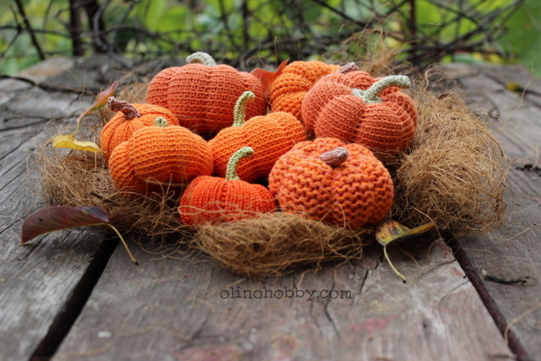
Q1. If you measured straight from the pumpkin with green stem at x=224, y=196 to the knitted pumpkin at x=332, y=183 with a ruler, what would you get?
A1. 7.6 cm.

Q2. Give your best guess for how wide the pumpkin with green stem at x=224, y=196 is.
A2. 6.2 cm.

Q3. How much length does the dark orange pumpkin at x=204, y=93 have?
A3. 9.3 cm.

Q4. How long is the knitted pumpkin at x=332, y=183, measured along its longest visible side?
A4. 8.6 cm.

